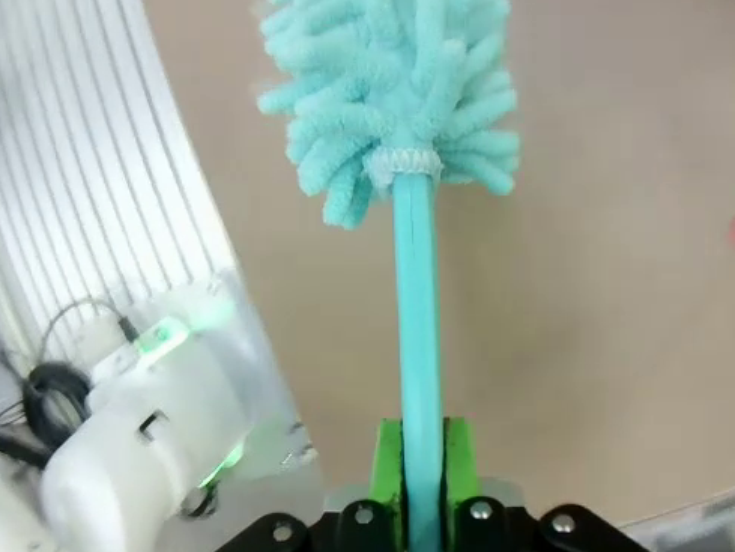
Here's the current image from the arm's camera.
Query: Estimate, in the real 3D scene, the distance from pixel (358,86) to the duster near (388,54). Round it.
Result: 1 cm.
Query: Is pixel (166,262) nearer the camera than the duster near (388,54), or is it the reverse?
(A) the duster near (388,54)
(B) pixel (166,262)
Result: A
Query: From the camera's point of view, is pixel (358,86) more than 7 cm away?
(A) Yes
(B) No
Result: A
